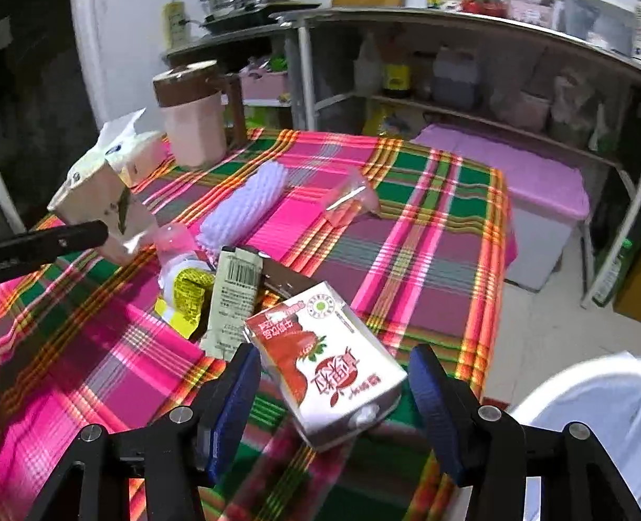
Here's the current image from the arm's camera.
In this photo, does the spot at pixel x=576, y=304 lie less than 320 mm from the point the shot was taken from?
Nope.
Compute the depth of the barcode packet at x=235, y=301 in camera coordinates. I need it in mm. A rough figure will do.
195 mm.
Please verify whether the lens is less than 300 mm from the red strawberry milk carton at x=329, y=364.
Yep.
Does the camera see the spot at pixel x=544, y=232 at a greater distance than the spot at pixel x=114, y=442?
Yep.
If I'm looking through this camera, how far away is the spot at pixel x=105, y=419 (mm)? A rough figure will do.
149 mm.
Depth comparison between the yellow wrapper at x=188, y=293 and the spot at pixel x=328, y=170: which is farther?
The spot at pixel x=328, y=170.
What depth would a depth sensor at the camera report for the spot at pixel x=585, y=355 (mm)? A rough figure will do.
635 mm.
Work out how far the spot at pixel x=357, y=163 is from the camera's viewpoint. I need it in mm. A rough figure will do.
360 mm.
